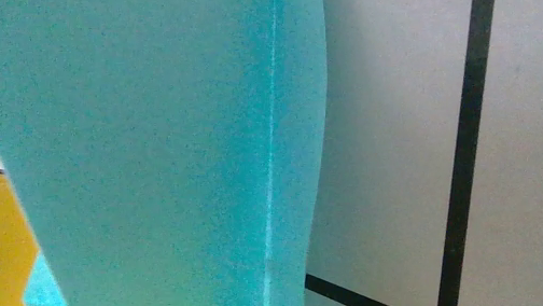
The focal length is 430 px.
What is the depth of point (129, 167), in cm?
8.0
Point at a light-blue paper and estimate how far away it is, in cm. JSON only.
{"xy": [143, 66], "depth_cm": 7.6}
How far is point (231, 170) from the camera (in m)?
0.098
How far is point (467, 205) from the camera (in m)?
0.077
